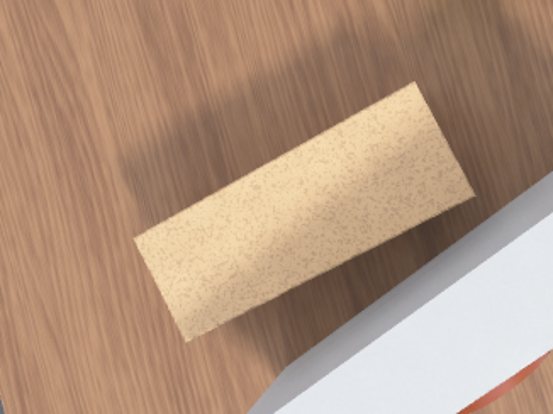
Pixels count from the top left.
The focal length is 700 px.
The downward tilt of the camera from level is 75 degrees.
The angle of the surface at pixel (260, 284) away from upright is 90 degrees.
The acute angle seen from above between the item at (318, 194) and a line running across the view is 28 degrees.
